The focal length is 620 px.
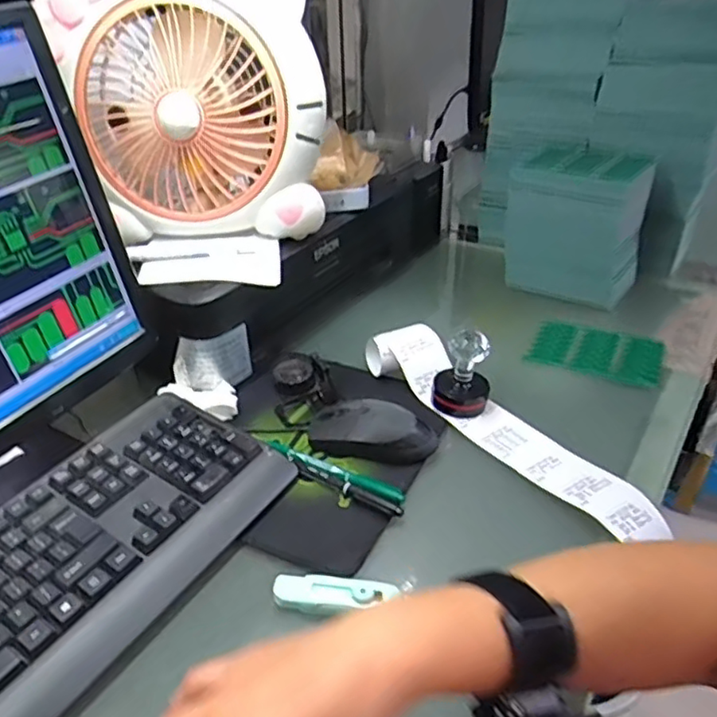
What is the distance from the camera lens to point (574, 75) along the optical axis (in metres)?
0.792

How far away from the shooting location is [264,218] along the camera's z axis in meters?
0.638

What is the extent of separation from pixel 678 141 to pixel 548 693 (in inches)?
24.71

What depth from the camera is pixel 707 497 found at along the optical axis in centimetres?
137.1

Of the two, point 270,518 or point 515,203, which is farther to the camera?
point 515,203

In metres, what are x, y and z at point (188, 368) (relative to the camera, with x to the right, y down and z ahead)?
(-0.171, 0.011, 0.609)

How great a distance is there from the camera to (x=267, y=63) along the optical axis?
0.569 m

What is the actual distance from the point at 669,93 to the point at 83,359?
672 millimetres

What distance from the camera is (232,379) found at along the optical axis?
62.7 centimetres

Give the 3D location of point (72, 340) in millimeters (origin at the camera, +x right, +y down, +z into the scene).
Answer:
(-251, -15, 523)

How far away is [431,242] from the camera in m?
0.937

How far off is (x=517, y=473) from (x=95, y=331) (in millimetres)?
390

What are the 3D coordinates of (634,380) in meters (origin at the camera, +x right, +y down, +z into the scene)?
(0.269, 0.024, 0.641)

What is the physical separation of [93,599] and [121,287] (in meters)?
0.285

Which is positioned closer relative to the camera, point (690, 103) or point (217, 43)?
point (217, 43)

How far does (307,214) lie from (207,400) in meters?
0.211

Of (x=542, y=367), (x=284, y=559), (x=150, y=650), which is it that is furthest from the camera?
(x=542, y=367)

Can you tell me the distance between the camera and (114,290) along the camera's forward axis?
55.8 centimetres

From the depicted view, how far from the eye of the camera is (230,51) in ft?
1.858

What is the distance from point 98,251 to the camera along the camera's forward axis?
21.16 inches

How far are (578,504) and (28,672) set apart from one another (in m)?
0.407

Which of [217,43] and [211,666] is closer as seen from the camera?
[211,666]

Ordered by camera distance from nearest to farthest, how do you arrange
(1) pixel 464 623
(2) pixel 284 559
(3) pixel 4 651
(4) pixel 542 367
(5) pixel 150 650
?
1. (1) pixel 464 623
2. (3) pixel 4 651
3. (5) pixel 150 650
4. (2) pixel 284 559
5. (4) pixel 542 367
